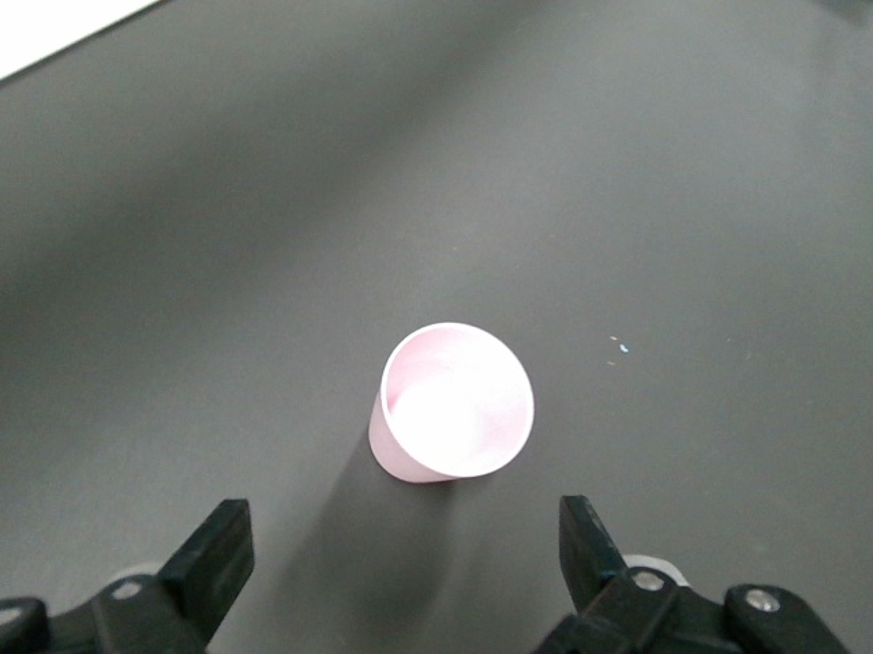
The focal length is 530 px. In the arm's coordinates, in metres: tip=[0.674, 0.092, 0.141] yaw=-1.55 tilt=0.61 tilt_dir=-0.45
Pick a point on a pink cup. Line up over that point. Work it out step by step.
Pink cup: pixel (453, 412)
Spot straight below the gripper: (346, 556)
Gap right in the picture: about 0.056 m
Gap up in the picture: about 0.079 m
Picture right, in the arm's axes = (cos(yaw), sin(yaw)) = (cos(-1.55), sin(-1.55)) = (0.021, -1.000)
Picture up, in the arm's axes = (-sin(yaw), cos(yaw)) = (1.000, 0.021)
Move = gap right * picture right + gap up * picture up = 0.056 * (0.021, -1.000) + 0.079 * (1.000, 0.021) = (0.080, -0.054) m
Target = tip + move = (0.674, 0.092) + (0.080, -0.054) = (0.754, 0.038) m
Length of the move = sqrt(0.080^2 + (-0.054)^2) = 0.097 m
Lined up to begin with (within 0.02 m)? 0.097 >= 0.02, so no
